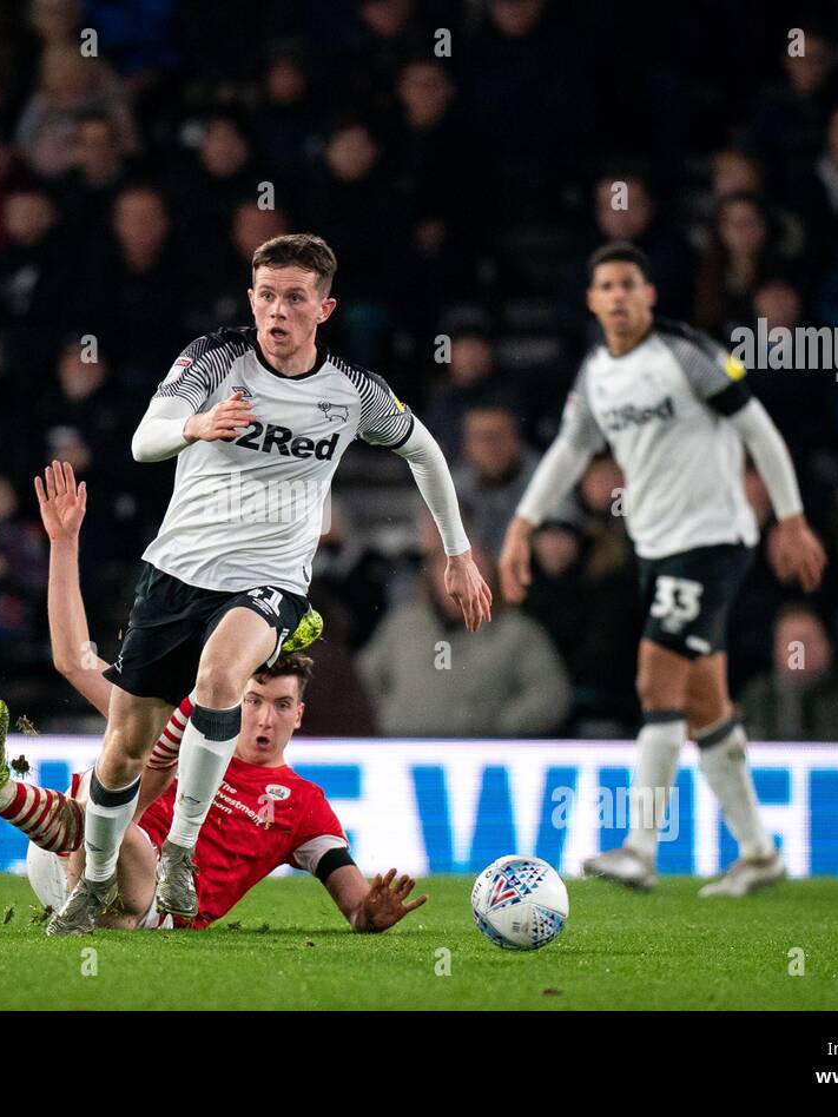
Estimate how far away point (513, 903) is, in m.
6.56
